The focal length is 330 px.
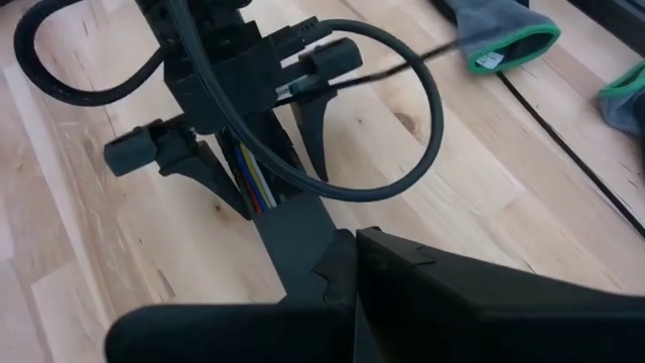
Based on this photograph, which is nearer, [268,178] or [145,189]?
[268,178]

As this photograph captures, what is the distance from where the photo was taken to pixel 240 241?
28.1 centimetres

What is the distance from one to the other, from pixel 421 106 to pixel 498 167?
8.7 centimetres

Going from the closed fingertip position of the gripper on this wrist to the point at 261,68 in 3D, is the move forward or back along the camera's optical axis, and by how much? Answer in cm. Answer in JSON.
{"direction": "forward", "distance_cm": 6.5}

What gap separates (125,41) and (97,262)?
242 millimetres

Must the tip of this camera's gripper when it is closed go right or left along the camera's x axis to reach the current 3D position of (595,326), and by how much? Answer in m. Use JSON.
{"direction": "right", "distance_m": 0.020}

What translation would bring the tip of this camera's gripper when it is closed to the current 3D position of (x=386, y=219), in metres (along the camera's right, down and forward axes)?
(0.043, 0.012, 0.168)

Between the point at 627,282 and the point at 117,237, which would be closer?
the point at 627,282

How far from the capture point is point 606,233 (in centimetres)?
25.8

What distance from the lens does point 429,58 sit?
0.323 m

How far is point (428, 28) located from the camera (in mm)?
336

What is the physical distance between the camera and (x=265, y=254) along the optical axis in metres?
0.276

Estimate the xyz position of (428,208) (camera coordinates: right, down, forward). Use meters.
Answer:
(0.089, 0.021, 0.277)

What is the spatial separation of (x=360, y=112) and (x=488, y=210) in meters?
0.142

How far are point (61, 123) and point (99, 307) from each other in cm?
19.6

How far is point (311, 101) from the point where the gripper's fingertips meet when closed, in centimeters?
14.1

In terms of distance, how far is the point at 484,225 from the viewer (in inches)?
10.56

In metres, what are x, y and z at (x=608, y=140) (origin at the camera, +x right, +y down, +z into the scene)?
(0.248, -0.037, 0.282)

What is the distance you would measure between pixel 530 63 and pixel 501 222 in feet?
0.536

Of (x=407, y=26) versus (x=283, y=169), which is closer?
(x=283, y=169)

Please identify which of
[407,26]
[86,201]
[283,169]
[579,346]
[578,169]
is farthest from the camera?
[407,26]

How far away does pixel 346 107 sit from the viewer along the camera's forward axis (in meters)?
0.314

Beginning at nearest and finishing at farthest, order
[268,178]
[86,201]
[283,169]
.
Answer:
[283,169], [268,178], [86,201]

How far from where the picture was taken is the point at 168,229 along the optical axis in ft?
0.953

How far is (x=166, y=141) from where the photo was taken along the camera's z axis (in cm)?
21.5

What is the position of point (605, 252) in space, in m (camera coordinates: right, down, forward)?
(0.221, 0.054, 0.254)

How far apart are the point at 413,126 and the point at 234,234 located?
188 millimetres
